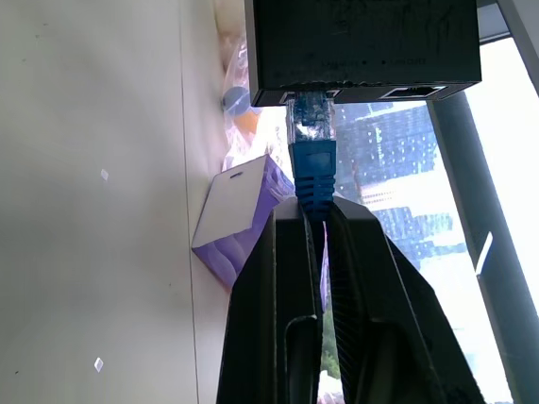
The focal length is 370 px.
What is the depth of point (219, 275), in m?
0.33
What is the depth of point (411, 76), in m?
0.08
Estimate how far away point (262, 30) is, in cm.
8.2
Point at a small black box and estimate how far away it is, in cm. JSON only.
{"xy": [359, 22], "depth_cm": 8.4}
